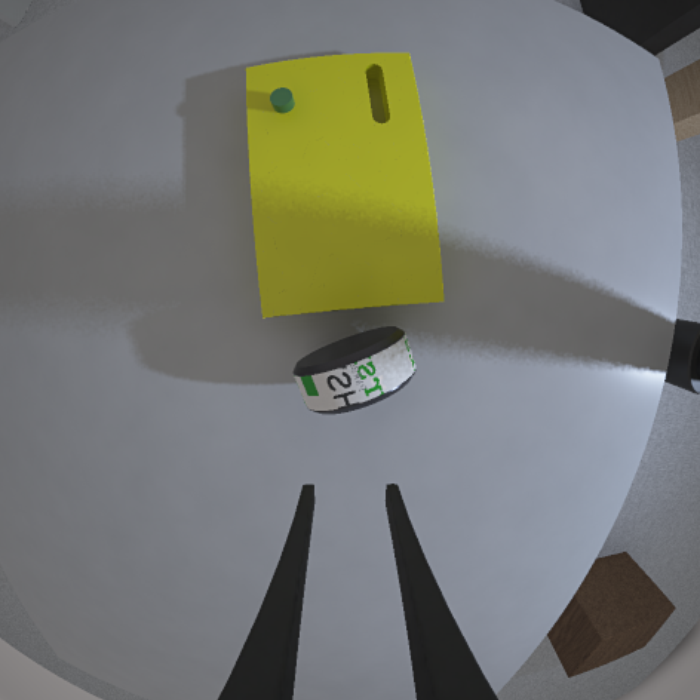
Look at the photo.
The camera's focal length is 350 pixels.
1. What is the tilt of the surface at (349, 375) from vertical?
Approximately 87°
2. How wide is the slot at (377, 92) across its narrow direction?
Approximately 1.4 cm
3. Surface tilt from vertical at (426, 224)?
Approximately 90°
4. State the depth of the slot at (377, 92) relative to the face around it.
Approximately 2.4 cm
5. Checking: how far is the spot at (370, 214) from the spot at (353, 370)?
Approximately 11.7 cm
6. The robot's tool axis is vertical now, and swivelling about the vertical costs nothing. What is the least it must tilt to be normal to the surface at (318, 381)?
Approximately 33°
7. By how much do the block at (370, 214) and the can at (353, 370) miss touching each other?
Approximately 1.5 cm
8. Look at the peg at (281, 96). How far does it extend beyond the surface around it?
Approximately 1.3 cm
